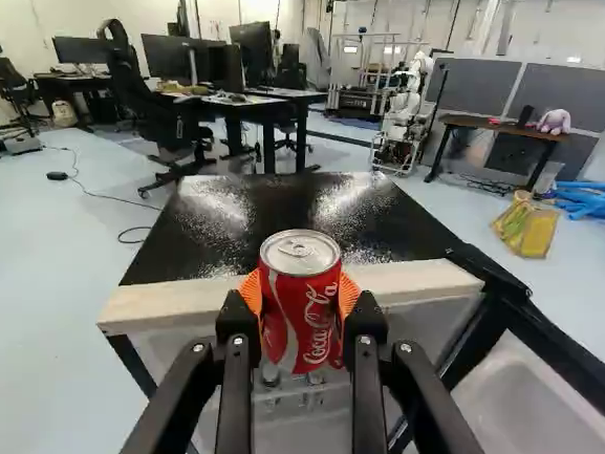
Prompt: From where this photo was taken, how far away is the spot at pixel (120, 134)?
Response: 395.5 cm

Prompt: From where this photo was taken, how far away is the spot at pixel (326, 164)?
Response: 317.3 cm

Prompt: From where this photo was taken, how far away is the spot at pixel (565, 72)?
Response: 237.9 cm

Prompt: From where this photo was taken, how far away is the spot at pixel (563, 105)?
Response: 247.4 cm

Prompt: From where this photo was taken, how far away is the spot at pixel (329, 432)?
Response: 67.4 cm

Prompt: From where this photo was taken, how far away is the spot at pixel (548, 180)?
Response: 251.6 cm

